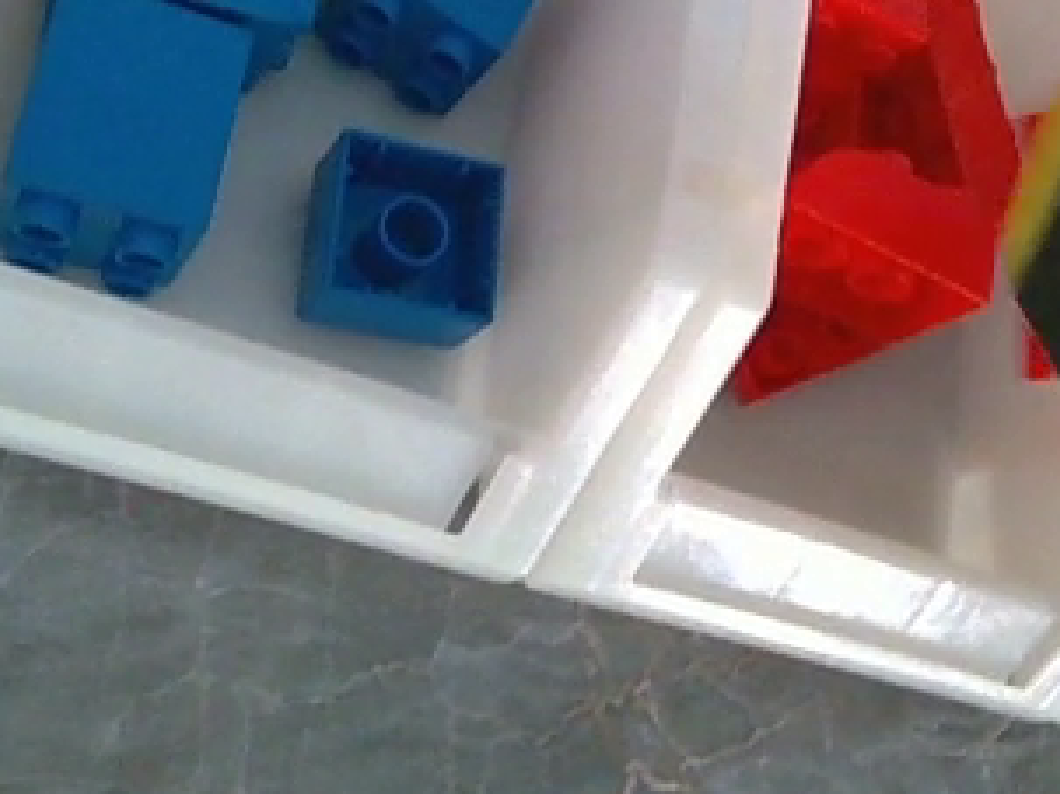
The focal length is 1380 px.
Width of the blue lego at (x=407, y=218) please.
Around 3.5 cm across.
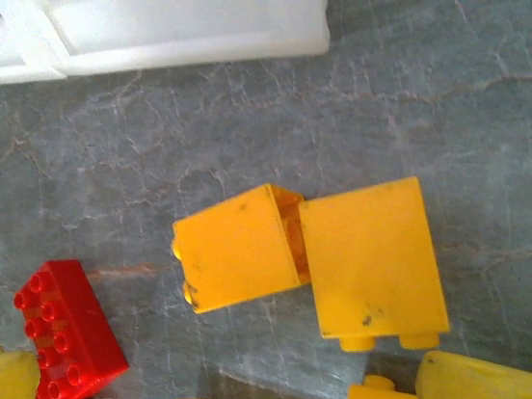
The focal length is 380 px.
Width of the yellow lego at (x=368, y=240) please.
Around 3.1 cm across.
